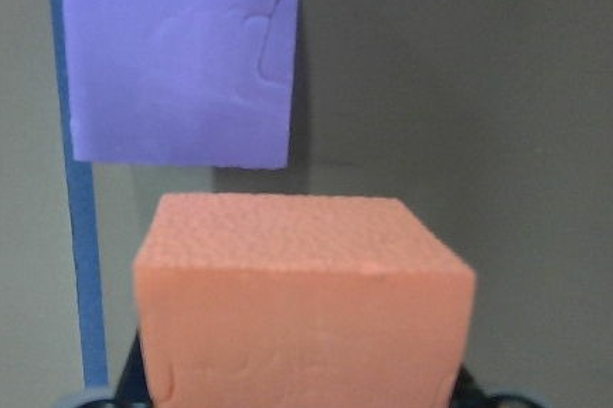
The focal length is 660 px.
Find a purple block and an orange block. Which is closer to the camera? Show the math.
Purple block: at (181, 12), depth ≈ 16.1 cm
Orange block: at (305, 320), depth ≈ 11.7 cm
Compare the depths: 11.7 < 16.1
Closer: orange block
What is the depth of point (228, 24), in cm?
16.1
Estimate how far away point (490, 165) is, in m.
0.23
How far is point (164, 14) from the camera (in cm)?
16.1
